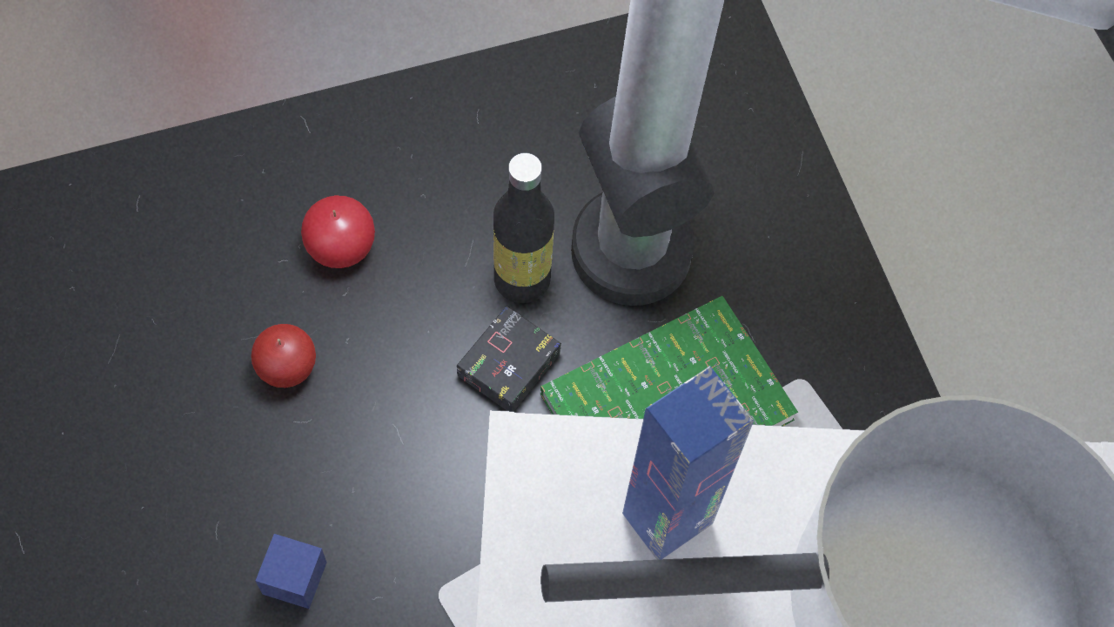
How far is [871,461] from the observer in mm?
1065

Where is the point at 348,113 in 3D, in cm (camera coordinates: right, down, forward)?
(-23.0, -22.1, 176.3)

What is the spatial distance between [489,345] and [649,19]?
1.509 ft

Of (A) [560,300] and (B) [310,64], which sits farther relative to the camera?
(B) [310,64]

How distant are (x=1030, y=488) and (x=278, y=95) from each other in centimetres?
183.1

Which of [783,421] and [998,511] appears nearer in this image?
[998,511]

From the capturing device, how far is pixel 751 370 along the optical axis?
1.620 meters

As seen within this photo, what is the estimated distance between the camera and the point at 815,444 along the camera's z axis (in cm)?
110.6

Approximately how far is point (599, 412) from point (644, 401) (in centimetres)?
4.7

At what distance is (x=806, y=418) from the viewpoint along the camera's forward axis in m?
1.625

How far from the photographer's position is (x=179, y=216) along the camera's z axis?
5.585 ft

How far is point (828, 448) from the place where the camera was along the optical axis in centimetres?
110.5

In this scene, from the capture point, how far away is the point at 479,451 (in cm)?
160.1

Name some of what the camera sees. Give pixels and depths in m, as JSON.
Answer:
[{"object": "box", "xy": [685, 461], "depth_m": 0.894}, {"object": "block", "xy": [291, 570], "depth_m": 1.495}]

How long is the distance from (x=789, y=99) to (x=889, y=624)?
863 mm

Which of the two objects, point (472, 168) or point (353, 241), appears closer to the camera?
point (353, 241)

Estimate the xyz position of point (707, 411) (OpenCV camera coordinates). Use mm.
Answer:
(86, 56, 904)

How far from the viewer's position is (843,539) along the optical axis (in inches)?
42.26
